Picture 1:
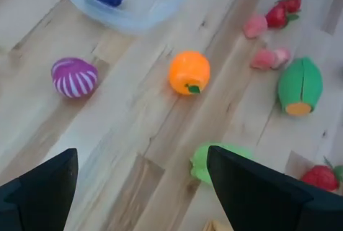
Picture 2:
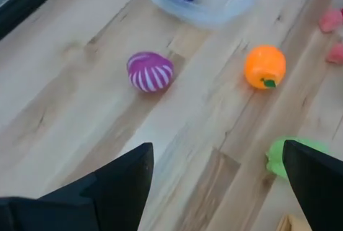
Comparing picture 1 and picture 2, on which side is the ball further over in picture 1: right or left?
left

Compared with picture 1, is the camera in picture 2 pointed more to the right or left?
left

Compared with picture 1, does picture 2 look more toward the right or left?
left

